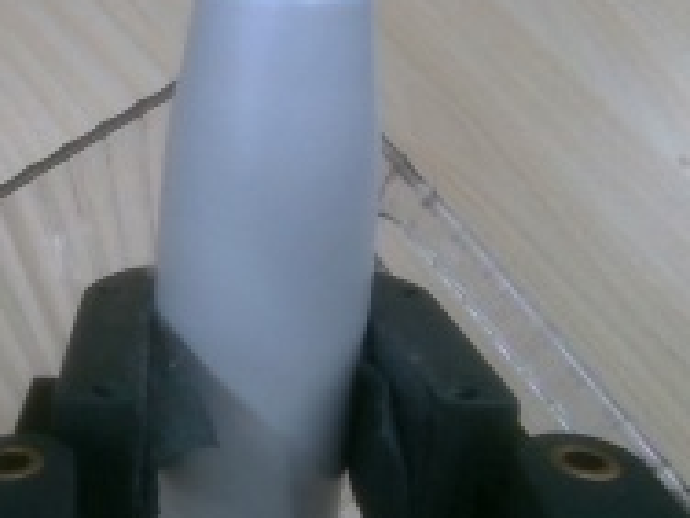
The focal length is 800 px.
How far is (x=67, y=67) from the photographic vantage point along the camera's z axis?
0.805 feet

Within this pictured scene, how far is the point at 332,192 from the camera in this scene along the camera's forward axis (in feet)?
0.276

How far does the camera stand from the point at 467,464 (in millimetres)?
77

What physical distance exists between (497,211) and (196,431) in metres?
0.178

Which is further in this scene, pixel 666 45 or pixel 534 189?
pixel 666 45

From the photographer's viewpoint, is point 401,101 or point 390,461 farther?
point 401,101

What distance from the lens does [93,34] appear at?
0.829ft

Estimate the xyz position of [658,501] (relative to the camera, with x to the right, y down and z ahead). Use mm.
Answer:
(25, 20, 70)

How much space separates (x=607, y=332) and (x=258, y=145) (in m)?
0.182

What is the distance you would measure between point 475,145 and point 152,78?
0.103m

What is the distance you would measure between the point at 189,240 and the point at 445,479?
0.116 ft

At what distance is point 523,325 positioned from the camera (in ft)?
0.778

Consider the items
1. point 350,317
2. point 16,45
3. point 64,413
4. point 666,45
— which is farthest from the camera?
point 666,45

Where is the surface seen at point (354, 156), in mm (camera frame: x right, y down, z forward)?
(1, -11, 85)

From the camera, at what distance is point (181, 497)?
0.093m

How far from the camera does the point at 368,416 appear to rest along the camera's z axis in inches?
3.54

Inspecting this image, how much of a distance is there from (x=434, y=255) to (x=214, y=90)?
6.52 inches

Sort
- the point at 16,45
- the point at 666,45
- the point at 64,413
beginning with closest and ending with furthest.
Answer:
the point at 64,413, the point at 16,45, the point at 666,45

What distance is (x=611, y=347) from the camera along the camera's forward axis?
240 mm

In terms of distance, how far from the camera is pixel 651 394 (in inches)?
9.28

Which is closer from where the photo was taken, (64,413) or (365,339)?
(64,413)

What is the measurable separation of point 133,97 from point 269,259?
0.179 meters

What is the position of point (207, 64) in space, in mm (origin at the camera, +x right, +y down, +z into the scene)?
(-14, -20, 81)
